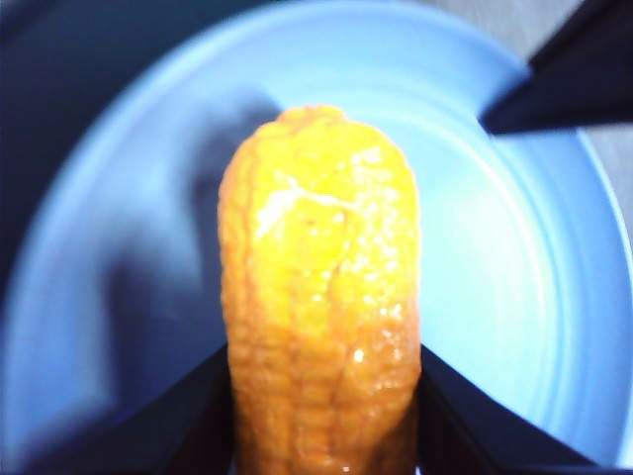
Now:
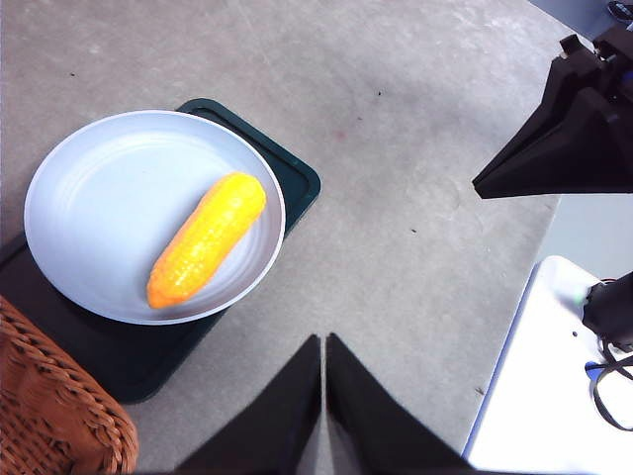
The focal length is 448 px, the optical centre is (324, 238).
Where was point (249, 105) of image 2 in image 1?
out of view
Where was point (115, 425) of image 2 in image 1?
out of view
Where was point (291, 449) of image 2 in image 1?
on the gripper
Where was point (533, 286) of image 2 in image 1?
out of view
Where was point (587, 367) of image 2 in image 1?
out of view
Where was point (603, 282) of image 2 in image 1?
out of view
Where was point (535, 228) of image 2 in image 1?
out of view
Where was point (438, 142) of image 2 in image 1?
out of view
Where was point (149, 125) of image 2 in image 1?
out of view
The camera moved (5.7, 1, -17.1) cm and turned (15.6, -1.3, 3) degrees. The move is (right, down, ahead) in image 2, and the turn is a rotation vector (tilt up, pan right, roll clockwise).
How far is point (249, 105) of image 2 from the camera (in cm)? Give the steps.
In image 1: out of view, so can't triangulate
Depth ~ 49.6 cm
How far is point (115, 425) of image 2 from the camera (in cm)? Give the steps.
In image 1: out of view, so can't triangulate
Depth ~ 26.7 cm
